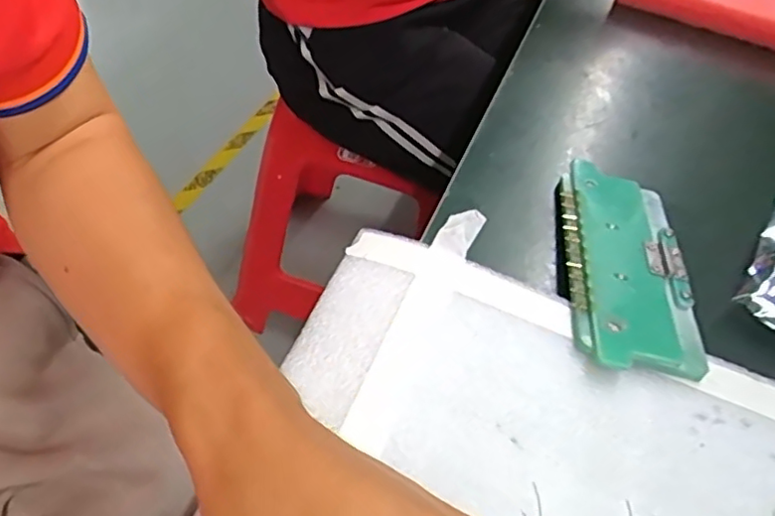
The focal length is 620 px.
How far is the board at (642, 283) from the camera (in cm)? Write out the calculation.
Endpoints: (583, 159), (629, 368)
Real size ≈ 11.7 cm
Size in the image = √((629 - 583)² + (368 - 159)²) = 214 px
Distance from the camera = focal length · real size / size in the image = 620 · 11.7 / 214 = 33.9 cm
